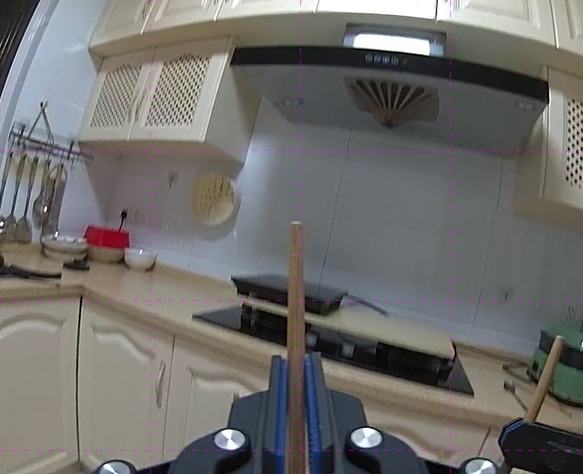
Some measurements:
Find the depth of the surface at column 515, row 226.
1165 mm.
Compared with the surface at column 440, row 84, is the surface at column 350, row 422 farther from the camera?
No.
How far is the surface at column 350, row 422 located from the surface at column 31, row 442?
1306 mm.
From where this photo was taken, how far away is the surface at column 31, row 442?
845 mm.
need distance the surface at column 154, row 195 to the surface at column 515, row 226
1571 mm.
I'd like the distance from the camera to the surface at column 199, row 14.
1180 mm.
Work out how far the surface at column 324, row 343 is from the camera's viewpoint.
924 mm.
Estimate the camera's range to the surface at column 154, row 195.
1697 mm.
